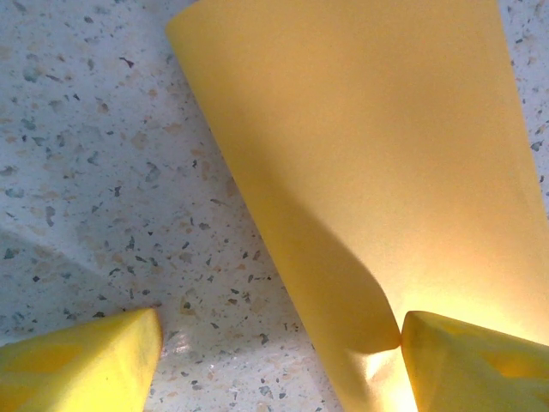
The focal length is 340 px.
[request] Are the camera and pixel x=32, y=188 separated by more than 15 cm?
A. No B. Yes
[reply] A. No
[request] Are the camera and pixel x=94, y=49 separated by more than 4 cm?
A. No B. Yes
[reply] B. Yes
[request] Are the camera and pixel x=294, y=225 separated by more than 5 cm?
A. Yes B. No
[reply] A. Yes
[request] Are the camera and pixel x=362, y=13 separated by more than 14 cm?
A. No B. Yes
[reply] A. No
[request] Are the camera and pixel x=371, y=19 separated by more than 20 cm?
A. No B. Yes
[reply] A. No
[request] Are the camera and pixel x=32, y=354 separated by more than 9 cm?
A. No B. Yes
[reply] A. No
